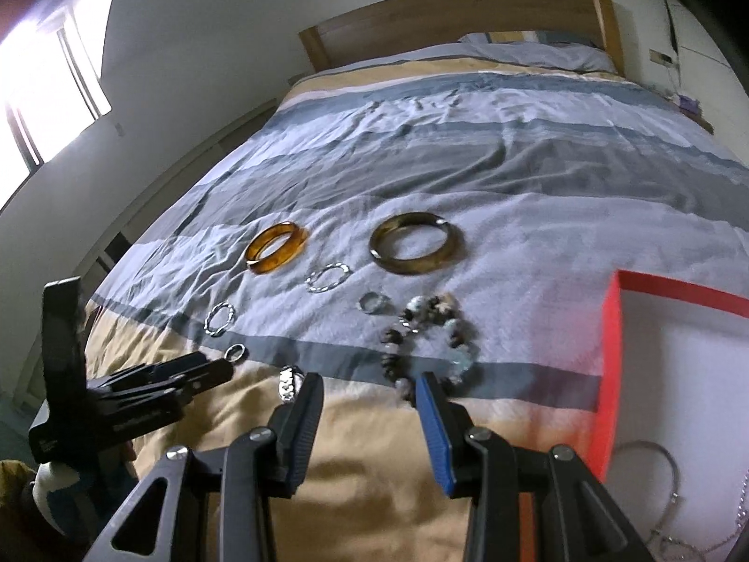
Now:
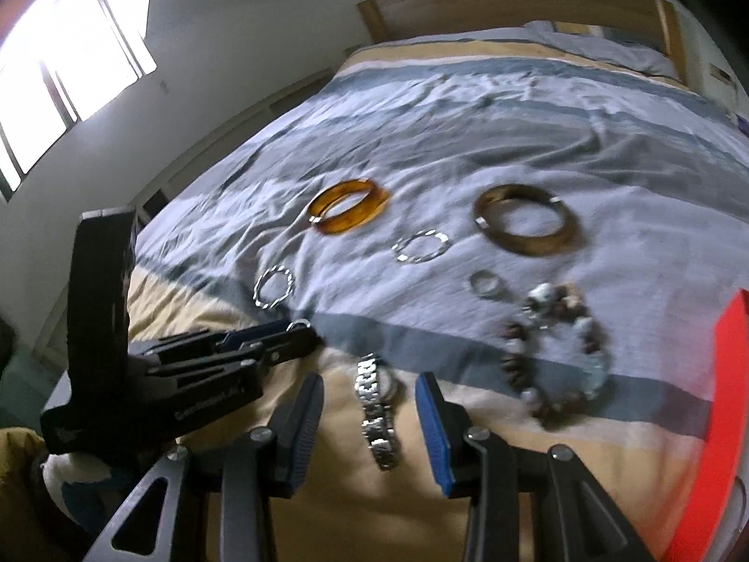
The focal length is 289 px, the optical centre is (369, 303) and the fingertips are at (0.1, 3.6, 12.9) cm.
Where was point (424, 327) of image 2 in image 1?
[325, 341]
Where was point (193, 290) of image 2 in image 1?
[159, 329]
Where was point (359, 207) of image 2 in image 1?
[283, 248]
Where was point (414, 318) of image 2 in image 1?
[318, 335]
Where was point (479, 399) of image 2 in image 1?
[363, 390]
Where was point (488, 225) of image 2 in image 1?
[379, 255]
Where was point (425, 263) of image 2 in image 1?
[330, 291]
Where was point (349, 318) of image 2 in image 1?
[273, 339]
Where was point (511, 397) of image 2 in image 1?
[388, 387]
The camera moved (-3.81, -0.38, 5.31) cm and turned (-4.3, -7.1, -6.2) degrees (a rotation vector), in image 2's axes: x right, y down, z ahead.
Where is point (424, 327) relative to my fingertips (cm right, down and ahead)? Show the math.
In image 1: (325, 341)
Lens distortion: small
Without the rotation = (325, 341) rotated by (4.3, 7.1, 6.2) degrees = (359, 316)
Disparity in x = 359 - 424 = -65 px
Pixels from centre = 359 - 369 = -10 px
Depth = (focal length * move right - pixels from centre * move ahead) / disparity = (289 * (-3.81) - (-10) * 5.31) / (-65) = (-1101.09 - (-53.1)) / (-65) = -1047.99 / (-65) = 16.1 cm
Right of the camera = (x - centre x) * depth / focal length = (424 - 369) * 16.1 / 289 = 3.1 cm
Down from the camera = (y - centre y) * depth / focal length = (327 - 303) * 16.1 / 289 = 1.3 cm
Offset = (right, down, depth) - fingertips = (3.1, 1.3, 16.1) - (0.1, 3.6, 12.9) = (3.0, -2.3, 3.2) cm
Would the fingertips close on that exact spot? no
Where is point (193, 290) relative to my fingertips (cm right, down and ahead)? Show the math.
In image 1: (159, 329)
Lens distortion: too large to triangulate
Depth by eye: about 27.8 cm
Right of the camera: about -19.7 cm
Down from the camera: about -1.4 cm
Offset = (right, down, depth) - fingertips = (-19.7, -1.4, 27.8) - (0.1, 3.6, 12.9) = (-19.8, -5.0, 14.9) cm
Would the fingertips close on that exact spot? no
